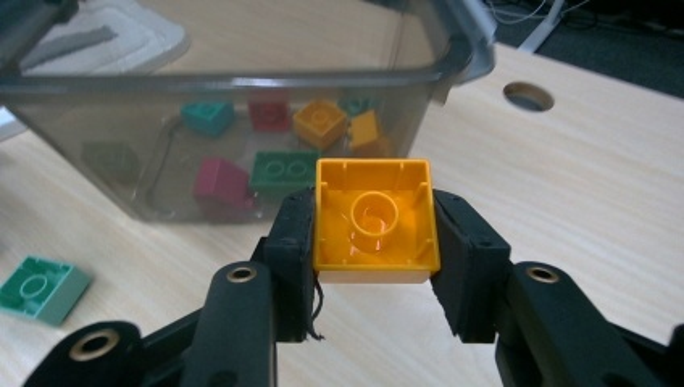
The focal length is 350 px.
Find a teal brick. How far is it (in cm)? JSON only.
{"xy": [44, 287], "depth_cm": 19.9}
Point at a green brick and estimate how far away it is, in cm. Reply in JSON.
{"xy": [283, 171], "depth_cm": 20.4}
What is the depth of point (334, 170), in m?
0.102
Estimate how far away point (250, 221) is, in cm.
25.1
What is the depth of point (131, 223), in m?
0.253
